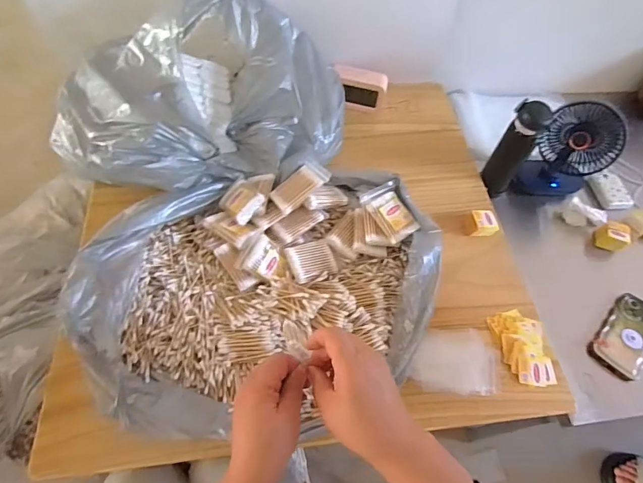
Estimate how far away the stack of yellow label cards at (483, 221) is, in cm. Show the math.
Edge pixels: (471, 211), (498, 230)
True span: about 6.3 cm
Span in pixels = sqrt((498 - 471)^2 + (230 - 211)^2) = 33 px
Focal length: about 400 px
Depth = focal length * true span / span in pixels = 400 * 6.3 / 33 = 76.4 cm
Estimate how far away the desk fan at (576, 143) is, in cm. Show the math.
Edge pixels: (606, 103), (547, 196)
True span: about 23.4 cm
Span in pixels = sqrt((606 - 547)^2 + (196 - 103)^2) = 110 px
Depth = focal length * true span / span in pixels = 400 * 23.4 / 110 = 85.1 cm
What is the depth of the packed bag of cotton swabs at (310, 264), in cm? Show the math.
Edge pixels: (289, 267), (332, 252)
True span: about 6.8 cm
Span in pixels = sqrt((332 - 289)^2 + (267 - 252)^2) = 46 px
Depth = focal length * true span / span in pixels = 400 * 6.8 / 46 = 59.1 cm
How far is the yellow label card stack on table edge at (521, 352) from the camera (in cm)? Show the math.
Edge pixels: (513, 309), (535, 386)
True span: about 13.0 cm
Span in pixels = sqrt((535 - 513)^2 + (386 - 309)^2) = 80 px
Depth = focal length * true span / span in pixels = 400 * 13.0 / 80 = 65.0 cm
